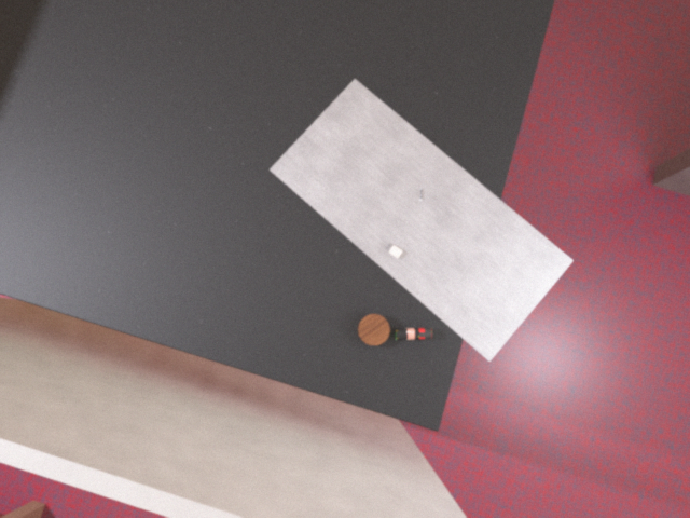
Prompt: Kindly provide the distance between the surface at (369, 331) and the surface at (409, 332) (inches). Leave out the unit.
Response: 3.0

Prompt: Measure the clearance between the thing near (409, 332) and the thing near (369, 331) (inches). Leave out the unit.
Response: 0.5

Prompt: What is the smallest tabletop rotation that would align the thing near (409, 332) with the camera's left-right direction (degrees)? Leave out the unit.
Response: 1

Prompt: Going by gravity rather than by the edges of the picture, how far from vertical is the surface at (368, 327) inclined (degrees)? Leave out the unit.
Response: 90

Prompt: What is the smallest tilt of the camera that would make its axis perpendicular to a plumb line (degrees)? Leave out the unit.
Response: 82

